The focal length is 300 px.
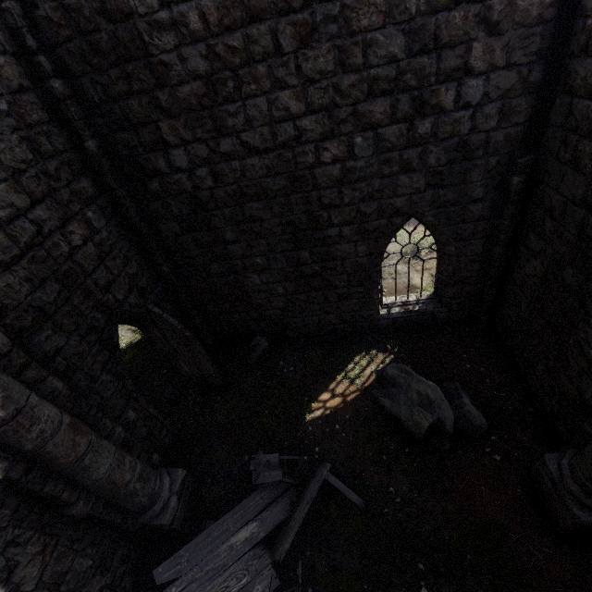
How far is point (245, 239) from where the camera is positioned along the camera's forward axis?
736cm

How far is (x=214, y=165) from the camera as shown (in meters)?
6.21

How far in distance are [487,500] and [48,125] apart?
35.4ft

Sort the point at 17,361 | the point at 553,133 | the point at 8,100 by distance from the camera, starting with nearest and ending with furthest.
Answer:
the point at 17,361, the point at 8,100, the point at 553,133

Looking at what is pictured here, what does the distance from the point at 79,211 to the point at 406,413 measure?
8004mm

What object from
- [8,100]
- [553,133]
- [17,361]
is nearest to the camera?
[17,361]

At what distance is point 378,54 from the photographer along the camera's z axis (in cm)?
496

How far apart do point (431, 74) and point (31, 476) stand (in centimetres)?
877

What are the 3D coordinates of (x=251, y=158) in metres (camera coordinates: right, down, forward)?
(-0.92, -2.83, 6.09)

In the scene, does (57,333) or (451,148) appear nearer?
(57,333)

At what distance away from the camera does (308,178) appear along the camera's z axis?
630 centimetres

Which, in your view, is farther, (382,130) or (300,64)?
(382,130)

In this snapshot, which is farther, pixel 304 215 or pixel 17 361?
pixel 304 215

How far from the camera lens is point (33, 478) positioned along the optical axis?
13.5ft

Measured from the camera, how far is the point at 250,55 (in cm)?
505

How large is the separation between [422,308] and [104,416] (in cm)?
807

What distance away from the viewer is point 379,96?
533 centimetres

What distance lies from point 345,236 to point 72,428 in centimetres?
630

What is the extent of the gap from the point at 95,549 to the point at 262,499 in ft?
9.78

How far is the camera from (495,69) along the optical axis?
5.05m

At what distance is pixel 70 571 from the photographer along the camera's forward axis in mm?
4703

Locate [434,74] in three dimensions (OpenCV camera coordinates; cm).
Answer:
(239, -382, 511)

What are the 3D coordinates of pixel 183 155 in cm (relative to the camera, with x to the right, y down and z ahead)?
(-233, -290, 613)
